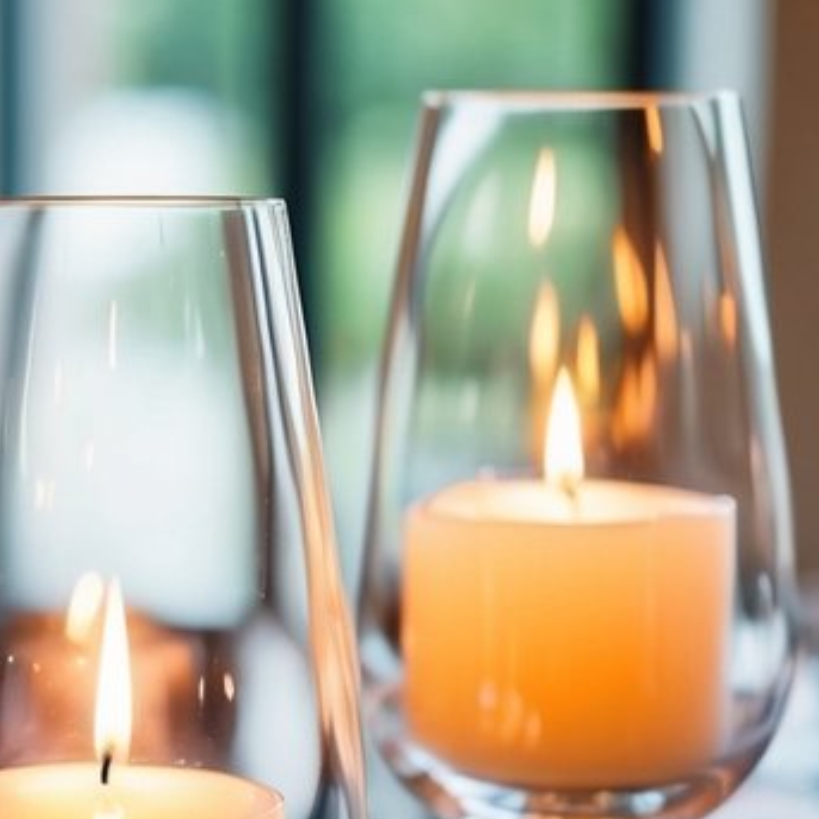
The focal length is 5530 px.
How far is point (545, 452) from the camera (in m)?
1.292
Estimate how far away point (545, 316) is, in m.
1.290
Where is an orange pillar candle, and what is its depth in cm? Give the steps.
Location: (569, 624)
Edges: (419, 502), (719, 750)
Apparent span = √((719 − 419)² + (750 − 502)²) = 389 px
True span ≈ 9.0 cm
Distance from the camera = focal length × true span ÷ apparent span = 5530 × 9.0 ÷ 389 = 127.9 cm
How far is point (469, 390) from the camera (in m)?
1.300
